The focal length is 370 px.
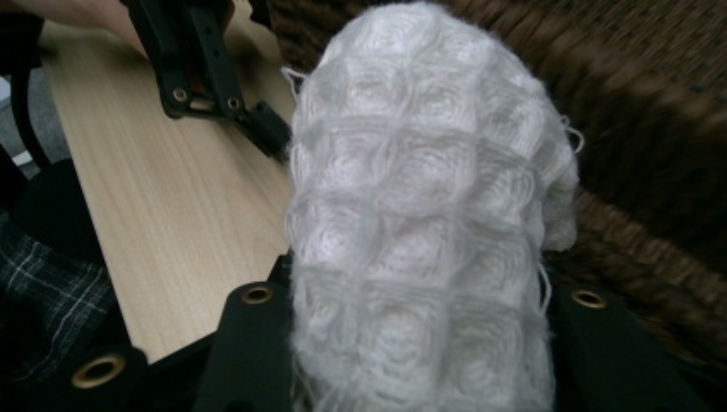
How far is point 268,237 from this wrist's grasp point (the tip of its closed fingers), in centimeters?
9.4

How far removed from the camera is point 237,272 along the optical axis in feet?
0.585

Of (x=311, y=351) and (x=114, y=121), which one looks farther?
(x=114, y=121)

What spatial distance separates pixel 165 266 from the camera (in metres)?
0.182

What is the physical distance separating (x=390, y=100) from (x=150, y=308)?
0.162 metres

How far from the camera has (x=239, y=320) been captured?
6.8 centimetres

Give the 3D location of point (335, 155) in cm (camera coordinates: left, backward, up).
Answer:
(0.5, -6.8, 0.9)

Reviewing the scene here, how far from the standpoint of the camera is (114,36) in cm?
27.7

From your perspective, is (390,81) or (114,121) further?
(114,121)

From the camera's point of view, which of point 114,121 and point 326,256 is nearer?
point 326,256

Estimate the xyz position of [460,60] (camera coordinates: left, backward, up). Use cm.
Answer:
(-1.8, -6.9, 2.7)

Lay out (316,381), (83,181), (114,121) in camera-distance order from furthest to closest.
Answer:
1. (114,121)
2. (83,181)
3. (316,381)

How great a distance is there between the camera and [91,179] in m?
0.211

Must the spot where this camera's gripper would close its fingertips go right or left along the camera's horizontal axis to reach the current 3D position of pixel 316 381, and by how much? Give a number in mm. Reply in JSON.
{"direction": "left", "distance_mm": 16}

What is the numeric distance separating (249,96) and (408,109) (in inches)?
7.72

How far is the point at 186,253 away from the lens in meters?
0.185

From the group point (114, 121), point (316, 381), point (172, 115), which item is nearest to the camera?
point (316, 381)

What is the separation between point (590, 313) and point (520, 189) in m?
0.027

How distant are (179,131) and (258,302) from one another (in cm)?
19.0

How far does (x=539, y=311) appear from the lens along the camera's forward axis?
0.215 ft

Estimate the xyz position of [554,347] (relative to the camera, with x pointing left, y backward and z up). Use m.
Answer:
(-0.034, -0.066, -0.025)

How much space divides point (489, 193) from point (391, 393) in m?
0.036

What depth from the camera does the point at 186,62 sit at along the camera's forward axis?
0.547ft

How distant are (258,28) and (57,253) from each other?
0.671 ft

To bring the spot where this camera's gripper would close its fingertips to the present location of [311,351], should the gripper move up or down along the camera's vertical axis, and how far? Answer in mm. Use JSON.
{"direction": "down", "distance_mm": 18}

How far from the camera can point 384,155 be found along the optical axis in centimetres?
6.6

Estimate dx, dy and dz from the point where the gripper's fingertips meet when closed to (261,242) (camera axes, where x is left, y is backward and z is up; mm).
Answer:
(59, -73, -12)
